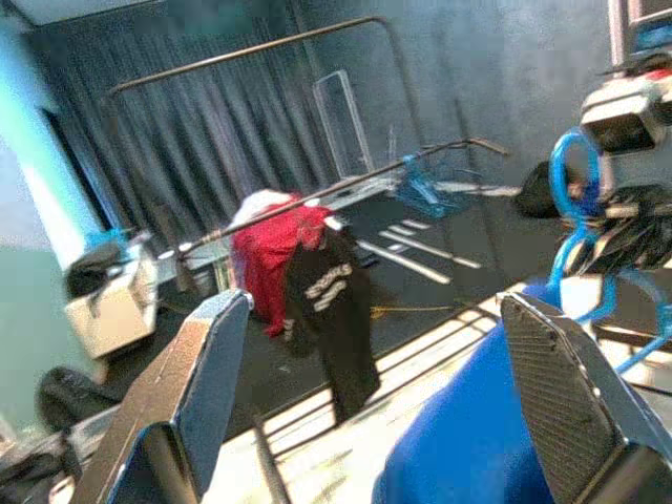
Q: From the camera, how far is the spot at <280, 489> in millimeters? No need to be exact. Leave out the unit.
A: 1127
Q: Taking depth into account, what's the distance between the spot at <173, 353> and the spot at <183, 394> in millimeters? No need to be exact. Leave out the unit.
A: 11
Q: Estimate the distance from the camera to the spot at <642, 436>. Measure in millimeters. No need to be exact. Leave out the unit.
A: 65
